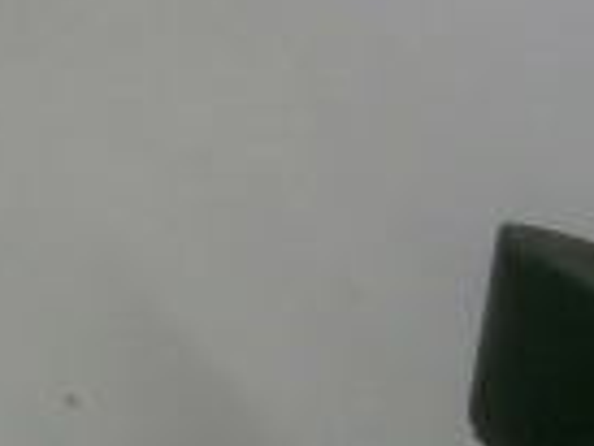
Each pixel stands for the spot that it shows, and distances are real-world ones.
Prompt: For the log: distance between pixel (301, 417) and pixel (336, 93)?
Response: Around 3.7 inches

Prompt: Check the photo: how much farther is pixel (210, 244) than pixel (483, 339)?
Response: Around 4.8 inches

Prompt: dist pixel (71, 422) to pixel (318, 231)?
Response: Around 3.0 inches

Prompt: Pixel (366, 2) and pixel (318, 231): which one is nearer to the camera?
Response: Pixel (318, 231)

